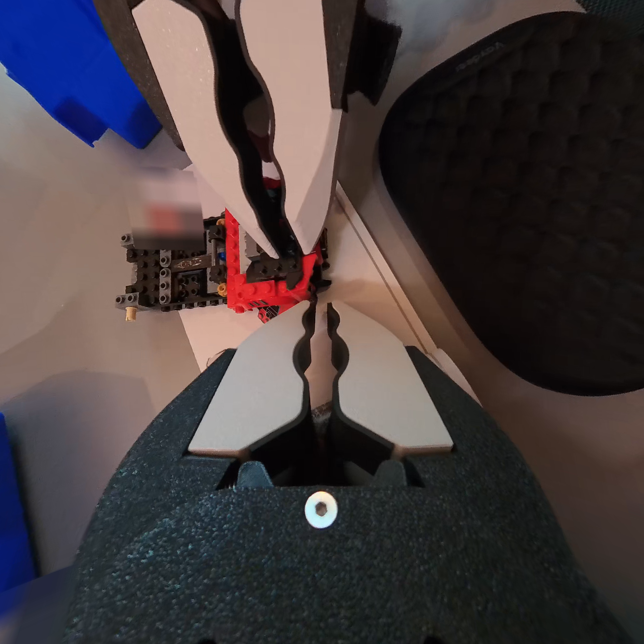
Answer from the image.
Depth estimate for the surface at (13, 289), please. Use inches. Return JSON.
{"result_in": 8.2}
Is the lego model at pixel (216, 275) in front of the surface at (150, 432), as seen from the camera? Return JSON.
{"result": false}
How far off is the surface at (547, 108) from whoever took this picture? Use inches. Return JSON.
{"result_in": 5.0}
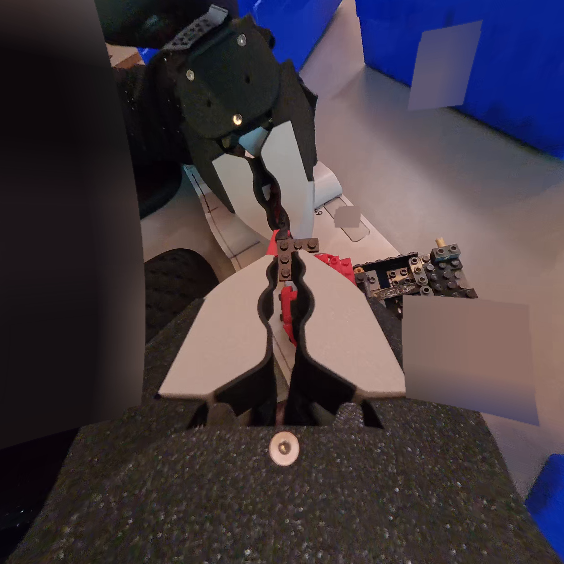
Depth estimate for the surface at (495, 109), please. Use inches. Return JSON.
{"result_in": 8.1}
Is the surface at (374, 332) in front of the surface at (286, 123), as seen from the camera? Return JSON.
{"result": true}
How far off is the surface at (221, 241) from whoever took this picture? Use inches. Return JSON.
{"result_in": 9.5}
